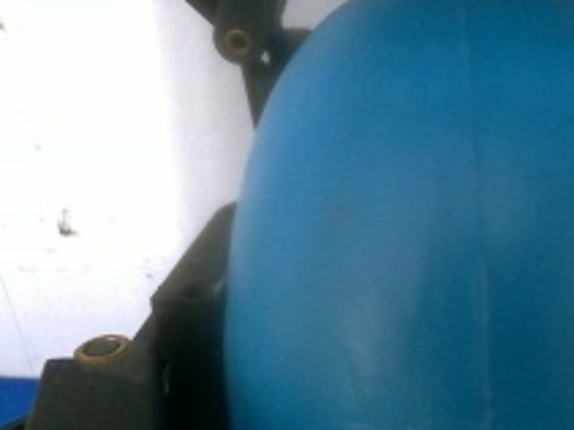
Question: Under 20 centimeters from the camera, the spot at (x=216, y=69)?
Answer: no

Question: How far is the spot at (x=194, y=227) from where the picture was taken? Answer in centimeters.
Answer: 27.6 centimeters or so.

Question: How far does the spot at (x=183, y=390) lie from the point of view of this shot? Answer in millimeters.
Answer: It's roughly 82 millimeters from the lens.

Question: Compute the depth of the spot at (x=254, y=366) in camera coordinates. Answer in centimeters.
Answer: Depth: 7.0 centimeters.

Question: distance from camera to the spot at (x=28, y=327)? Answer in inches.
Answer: It's roughly 12.6 inches from the lens.

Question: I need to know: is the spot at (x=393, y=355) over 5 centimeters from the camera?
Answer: yes

